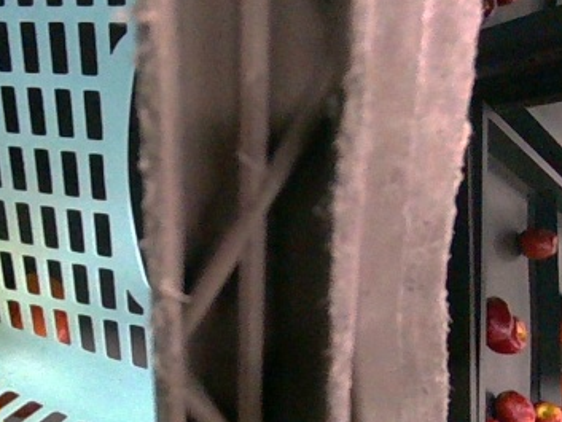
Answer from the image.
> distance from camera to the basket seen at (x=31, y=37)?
~27.1cm
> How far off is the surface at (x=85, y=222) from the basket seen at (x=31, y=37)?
~8.3cm
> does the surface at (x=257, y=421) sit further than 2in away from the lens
Yes
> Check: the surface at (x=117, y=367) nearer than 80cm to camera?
Yes
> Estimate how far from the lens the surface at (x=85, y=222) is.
~28.7cm
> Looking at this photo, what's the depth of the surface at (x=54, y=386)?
~30.8cm
